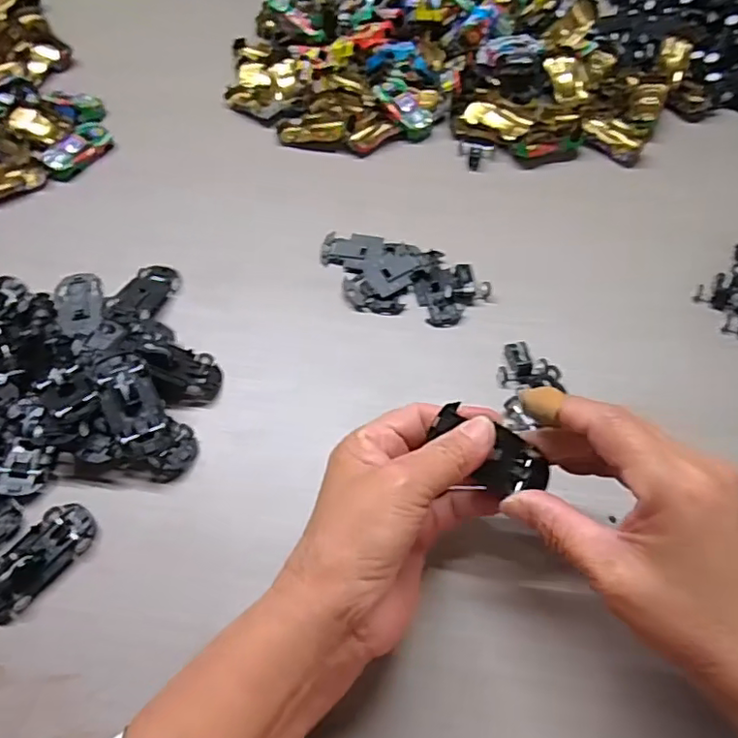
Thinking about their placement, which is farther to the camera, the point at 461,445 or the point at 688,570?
the point at 461,445

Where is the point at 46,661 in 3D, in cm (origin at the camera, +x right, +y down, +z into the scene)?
(-16.2, 14.7, 29.4)

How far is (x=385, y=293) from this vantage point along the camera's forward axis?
0.417 meters

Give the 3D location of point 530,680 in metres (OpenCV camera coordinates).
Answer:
(0.079, 0.153, 0.288)

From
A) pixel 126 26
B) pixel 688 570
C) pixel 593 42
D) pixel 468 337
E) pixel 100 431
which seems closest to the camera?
pixel 688 570

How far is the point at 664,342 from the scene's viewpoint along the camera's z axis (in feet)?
1.316

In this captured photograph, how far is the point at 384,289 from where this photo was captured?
1.367ft

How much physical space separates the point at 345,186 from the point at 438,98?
0.124 meters

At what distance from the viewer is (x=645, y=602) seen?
0.229 meters

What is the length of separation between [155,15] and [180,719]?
2.265 ft

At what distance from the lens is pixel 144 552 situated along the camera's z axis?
0.321m

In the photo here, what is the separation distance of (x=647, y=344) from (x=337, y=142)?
305mm

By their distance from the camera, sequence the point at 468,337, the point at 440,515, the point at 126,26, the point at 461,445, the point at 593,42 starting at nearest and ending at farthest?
the point at 461,445 → the point at 440,515 → the point at 468,337 → the point at 593,42 → the point at 126,26

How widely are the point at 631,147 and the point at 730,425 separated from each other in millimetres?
260

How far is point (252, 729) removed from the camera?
8.85 inches

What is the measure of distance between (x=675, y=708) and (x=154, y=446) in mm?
296

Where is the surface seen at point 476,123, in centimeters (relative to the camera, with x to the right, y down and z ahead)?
(9.3, -21.3, 50.9)

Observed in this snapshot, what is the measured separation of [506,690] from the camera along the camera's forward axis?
0.286 meters

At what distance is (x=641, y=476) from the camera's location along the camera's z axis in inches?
9.11

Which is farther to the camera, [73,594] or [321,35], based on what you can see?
[321,35]

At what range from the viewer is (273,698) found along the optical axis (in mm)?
230

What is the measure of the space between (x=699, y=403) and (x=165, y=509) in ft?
1.109

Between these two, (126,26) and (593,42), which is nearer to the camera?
(593,42)
